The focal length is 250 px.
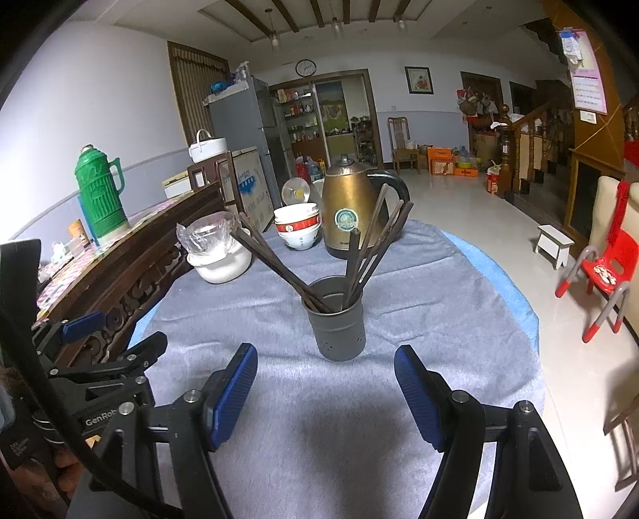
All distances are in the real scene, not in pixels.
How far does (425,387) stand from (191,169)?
190.3 centimetres

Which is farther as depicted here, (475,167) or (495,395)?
(475,167)

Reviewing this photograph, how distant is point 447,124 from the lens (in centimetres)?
348.4

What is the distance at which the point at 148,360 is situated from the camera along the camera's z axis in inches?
5.33

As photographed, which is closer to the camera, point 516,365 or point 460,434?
point 460,434

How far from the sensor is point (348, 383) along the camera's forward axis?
0.313 metres

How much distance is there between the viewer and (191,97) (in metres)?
1.906

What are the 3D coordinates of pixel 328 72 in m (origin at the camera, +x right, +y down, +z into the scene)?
(0.100, -3.734, 3.195)

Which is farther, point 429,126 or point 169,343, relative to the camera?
point 429,126

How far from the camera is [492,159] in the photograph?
3.327 metres

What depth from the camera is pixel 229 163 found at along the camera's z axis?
1.450 metres

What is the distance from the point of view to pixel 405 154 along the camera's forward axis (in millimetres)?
3772

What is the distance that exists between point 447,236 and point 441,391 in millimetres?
604

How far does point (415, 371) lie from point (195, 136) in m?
2.966

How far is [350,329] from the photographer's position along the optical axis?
313 mm

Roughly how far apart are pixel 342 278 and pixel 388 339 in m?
0.121

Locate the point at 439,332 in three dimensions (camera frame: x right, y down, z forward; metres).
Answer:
(0.182, 0.080, 0.351)

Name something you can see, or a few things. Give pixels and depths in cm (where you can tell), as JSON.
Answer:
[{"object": "round table", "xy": [439, 303], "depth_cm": 40.1}, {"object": "red band", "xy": [299, 226]}, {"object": "black handle", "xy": [400, 187], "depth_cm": 49.9}]
